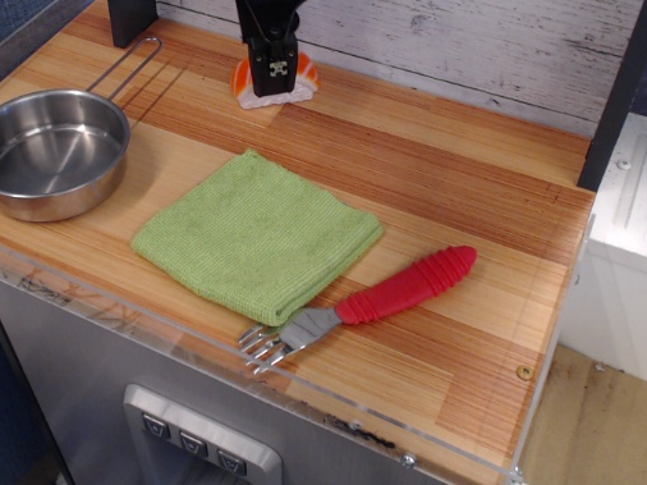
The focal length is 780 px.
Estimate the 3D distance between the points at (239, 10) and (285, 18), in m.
0.077
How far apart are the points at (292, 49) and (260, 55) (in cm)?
1.9
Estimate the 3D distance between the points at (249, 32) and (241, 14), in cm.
1.8
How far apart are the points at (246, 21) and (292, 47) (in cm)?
7.7
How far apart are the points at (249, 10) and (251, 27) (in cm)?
1.5
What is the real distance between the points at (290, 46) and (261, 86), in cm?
3.7
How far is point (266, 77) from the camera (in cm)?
49.0
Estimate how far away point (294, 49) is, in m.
0.464
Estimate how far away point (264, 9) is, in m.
0.457
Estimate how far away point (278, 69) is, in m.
0.461
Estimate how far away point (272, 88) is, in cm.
50.0
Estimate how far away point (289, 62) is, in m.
0.471
